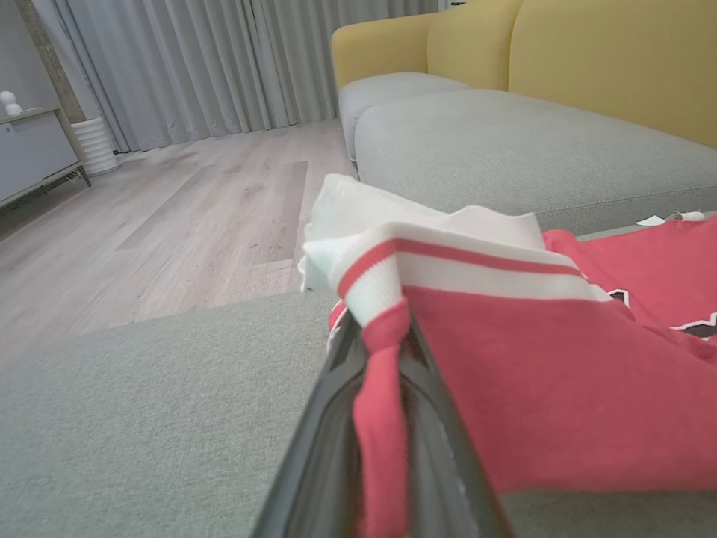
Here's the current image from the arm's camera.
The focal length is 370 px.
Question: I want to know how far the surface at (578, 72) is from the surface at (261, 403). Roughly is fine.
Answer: Roughly 116 cm.

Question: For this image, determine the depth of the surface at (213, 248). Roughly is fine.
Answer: Roughly 133 cm.

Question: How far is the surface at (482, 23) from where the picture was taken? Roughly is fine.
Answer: Roughly 149 cm.

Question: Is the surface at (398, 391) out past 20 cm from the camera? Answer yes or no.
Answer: No.

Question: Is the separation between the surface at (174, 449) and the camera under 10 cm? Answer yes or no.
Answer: No.

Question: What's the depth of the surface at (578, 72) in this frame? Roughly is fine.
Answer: Roughly 96 cm.

